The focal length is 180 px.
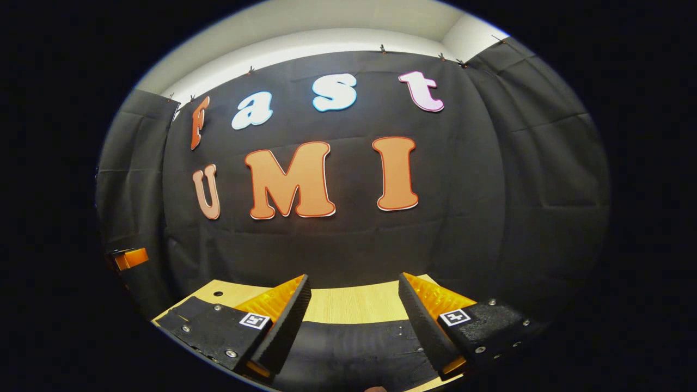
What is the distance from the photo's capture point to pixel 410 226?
68.6 centimetres

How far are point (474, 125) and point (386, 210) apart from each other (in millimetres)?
666

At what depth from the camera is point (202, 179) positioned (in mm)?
725

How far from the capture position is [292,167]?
2.130ft

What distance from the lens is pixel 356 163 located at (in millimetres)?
657

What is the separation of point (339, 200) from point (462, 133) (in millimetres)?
679

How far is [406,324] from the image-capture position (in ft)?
1.256

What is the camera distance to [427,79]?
630mm

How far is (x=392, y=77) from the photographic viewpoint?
630 mm

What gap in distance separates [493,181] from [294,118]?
0.986 m

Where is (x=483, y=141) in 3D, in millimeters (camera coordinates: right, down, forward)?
(658, -329, 631)

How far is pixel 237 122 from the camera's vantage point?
655 millimetres

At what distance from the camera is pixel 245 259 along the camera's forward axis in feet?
2.373

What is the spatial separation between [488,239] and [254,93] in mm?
1473

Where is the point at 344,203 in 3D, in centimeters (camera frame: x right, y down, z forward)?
(-2.2, 1.5, 66.5)

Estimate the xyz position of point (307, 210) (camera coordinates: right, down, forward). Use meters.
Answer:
(-0.163, 0.044, 0.658)

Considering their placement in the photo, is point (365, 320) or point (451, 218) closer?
point (365, 320)

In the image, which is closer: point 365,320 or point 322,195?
point 365,320

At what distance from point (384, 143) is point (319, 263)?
2.007 ft

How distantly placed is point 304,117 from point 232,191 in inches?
19.88
